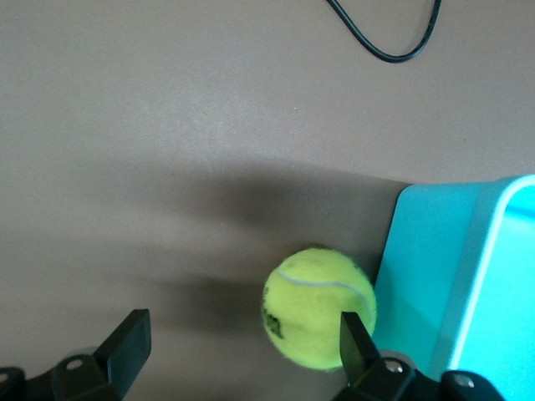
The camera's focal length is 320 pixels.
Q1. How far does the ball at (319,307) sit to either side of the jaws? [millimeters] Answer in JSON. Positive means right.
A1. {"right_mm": 37}

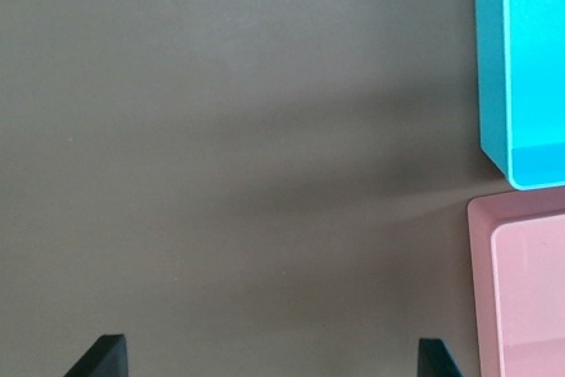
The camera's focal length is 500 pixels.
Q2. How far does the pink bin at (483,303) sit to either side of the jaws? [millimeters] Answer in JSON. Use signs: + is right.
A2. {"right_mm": 206}

